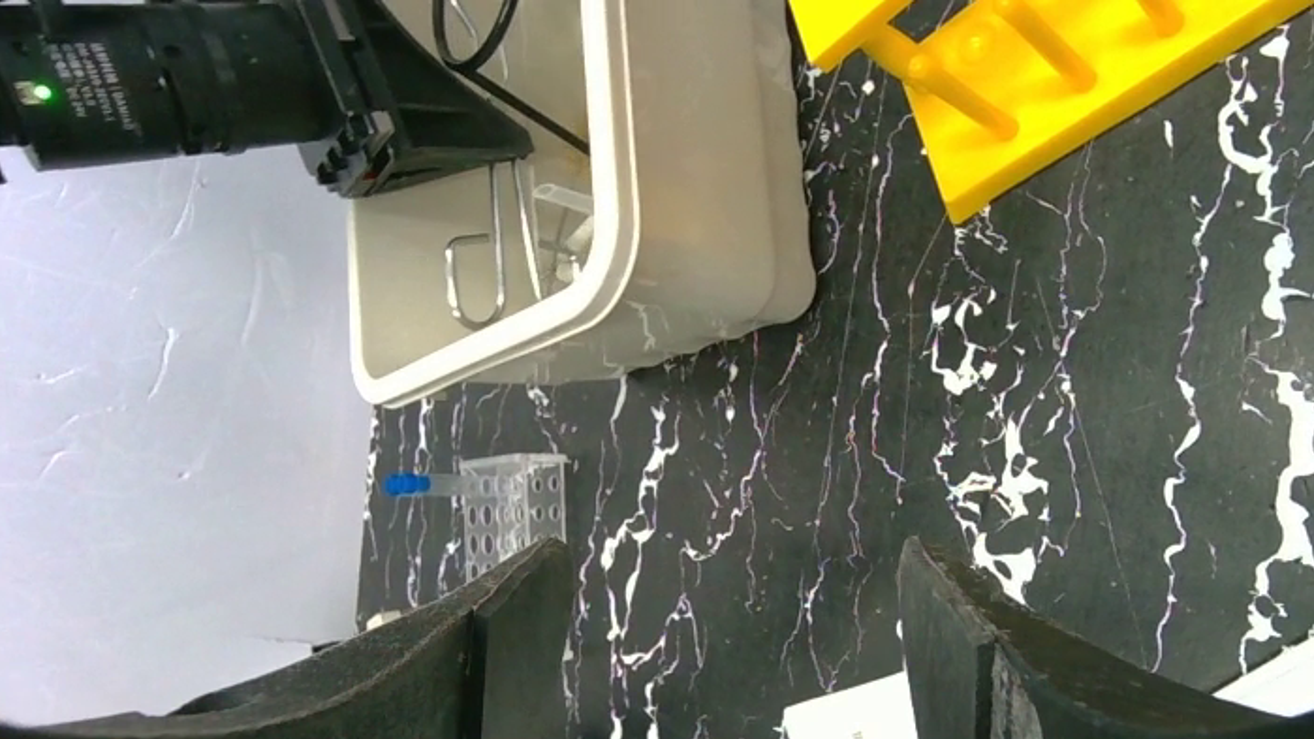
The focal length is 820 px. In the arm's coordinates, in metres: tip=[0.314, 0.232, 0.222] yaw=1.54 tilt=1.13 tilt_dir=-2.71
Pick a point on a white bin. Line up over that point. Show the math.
White bin: at (698, 273)
Going straight down, the gripper lands at: (1124, 533)
Offset right in the image ≈ -0.123 m
Offset up in the image ≈ 0.100 m
Image right, in the arm's axes = (cos(yaw), sin(yaw)) = (cos(1.54), sin(1.54)) = (0.031, 1.000)
Image up, in the arm's axes = (-sin(yaw), cos(yaw)) = (-1.000, 0.031)
Move = offset right × image right + offset up × image up = -0.123 × (0.031, 1.000) + 0.100 × (-1.000, 0.031) = (-0.104, -0.120) m
Goal = tip + move = (0.314, 0.232) + (-0.104, -0.120) = (0.210, 0.112) m
Distance to move = √((-0.104)² + (-0.120)²) = 0.159 m
Lined up already (within 0.02 m)? 0.159 ≥ 0.02, so no
